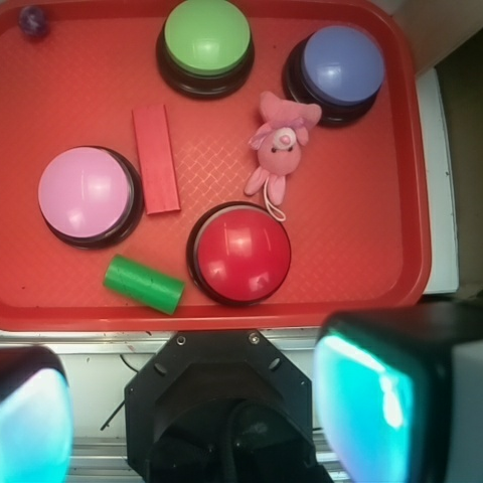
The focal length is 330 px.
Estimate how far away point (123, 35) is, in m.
0.303
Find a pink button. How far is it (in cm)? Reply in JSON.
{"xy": [84, 188], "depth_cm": 26.3}
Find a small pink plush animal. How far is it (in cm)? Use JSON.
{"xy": [278, 140], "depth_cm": 25.9}
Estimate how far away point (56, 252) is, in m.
0.291
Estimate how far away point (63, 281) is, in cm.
29.0
